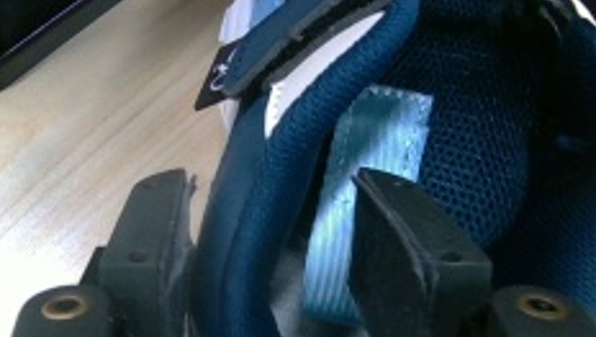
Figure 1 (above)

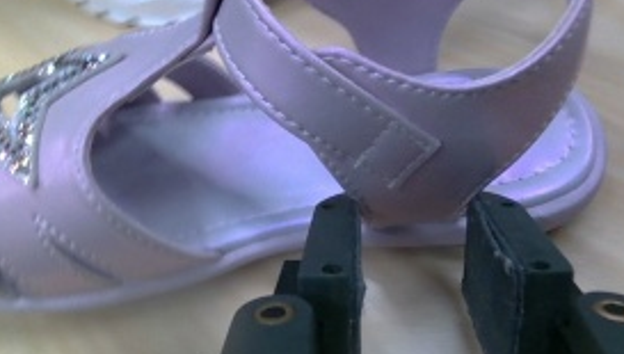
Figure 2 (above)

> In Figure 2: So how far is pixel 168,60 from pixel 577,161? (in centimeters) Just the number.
9.0
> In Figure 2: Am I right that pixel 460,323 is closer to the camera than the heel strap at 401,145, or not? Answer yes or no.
no
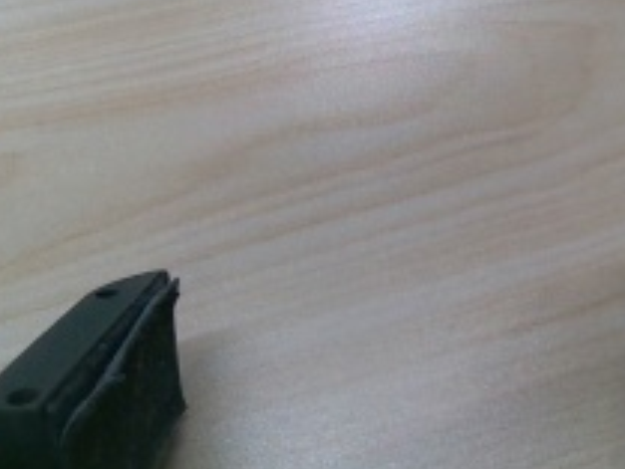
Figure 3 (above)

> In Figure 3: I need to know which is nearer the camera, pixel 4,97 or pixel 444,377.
pixel 444,377
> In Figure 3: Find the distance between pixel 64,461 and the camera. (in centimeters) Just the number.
6.2
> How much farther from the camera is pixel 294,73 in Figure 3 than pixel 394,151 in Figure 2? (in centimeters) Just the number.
6.1
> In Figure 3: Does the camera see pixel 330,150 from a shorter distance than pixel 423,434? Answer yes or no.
no
